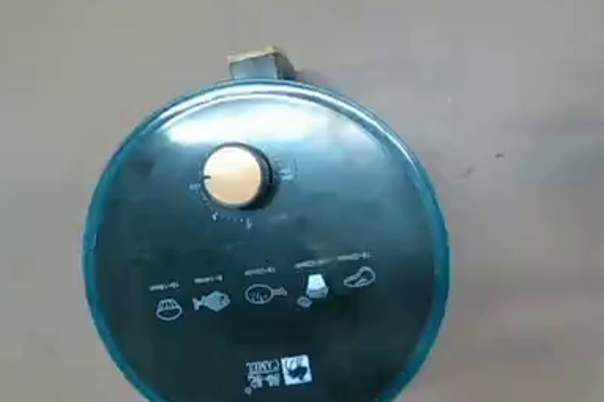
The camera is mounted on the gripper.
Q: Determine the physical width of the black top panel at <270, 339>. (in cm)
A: The black top panel at <270, 339> measures 20.9 centimetres across.
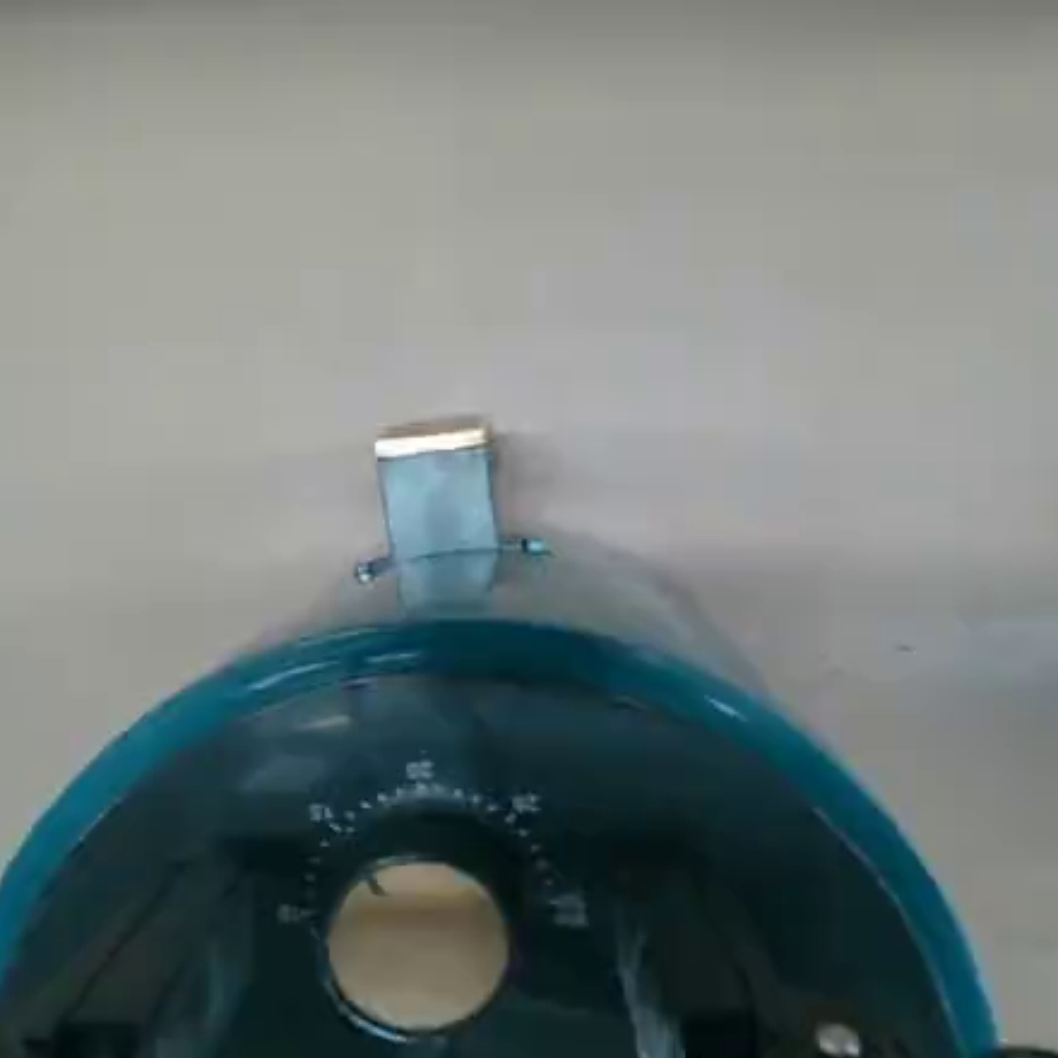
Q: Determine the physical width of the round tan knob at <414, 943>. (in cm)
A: The round tan knob at <414, 943> measures 3.0 centimetres across.
